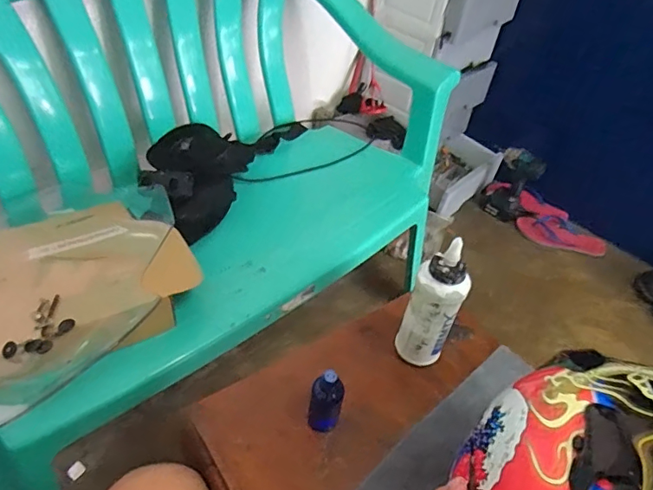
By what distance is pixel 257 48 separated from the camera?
43.17 inches

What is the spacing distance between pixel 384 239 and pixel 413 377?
385 millimetres

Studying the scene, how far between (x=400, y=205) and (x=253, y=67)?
0.469 metres

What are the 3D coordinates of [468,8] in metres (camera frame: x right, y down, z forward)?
(0.368, -0.612, 1.253)

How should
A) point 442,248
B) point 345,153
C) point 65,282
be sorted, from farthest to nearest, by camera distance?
point 442,248 > point 345,153 > point 65,282

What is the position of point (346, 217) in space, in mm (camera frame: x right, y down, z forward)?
(42, -56, 996)

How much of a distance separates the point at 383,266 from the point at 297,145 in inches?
18.07

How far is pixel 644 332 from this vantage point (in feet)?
4.313

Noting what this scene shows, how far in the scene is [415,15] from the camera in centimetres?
131.3

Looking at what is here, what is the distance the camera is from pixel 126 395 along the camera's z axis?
675 millimetres

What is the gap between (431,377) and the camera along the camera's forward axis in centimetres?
62.4

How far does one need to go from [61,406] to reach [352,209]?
0.627 meters

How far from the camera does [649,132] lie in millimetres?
1569

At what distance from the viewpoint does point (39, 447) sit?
62.1cm

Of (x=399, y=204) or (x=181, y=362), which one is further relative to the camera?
(x=399, y=204)

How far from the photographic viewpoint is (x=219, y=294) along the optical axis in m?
0.788

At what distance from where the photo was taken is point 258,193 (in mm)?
1017

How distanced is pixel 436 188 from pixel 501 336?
48.7cm

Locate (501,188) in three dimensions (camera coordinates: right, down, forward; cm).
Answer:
(57.6, -18.7, 160.1)

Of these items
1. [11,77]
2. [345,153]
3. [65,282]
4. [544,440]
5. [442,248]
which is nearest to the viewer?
[544,440]

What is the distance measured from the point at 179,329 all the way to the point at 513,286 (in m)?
1.029

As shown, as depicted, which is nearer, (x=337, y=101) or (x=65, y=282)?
(x=65, y=282)

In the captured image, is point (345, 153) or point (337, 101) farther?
point (337, 101)
